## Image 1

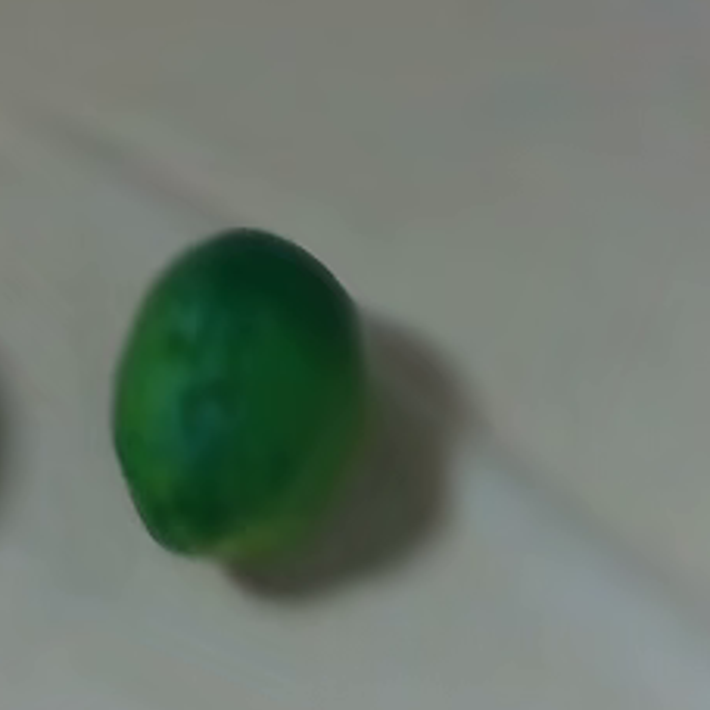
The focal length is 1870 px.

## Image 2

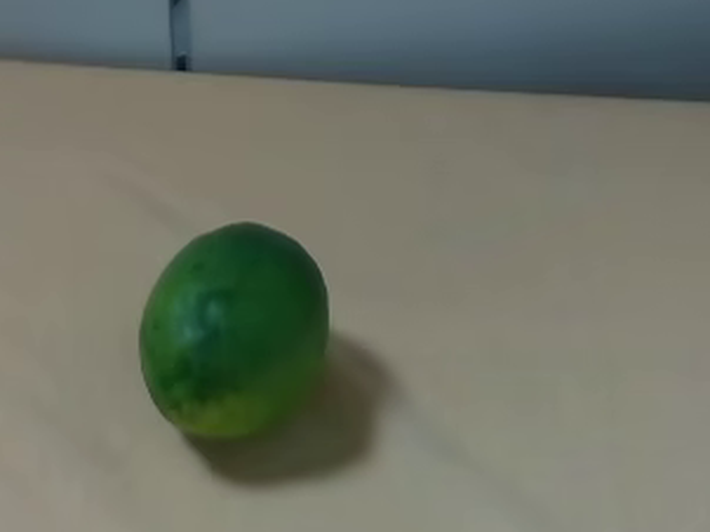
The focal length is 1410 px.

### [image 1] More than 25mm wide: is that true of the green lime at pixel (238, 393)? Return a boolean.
true

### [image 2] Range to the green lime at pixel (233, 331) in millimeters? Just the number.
452

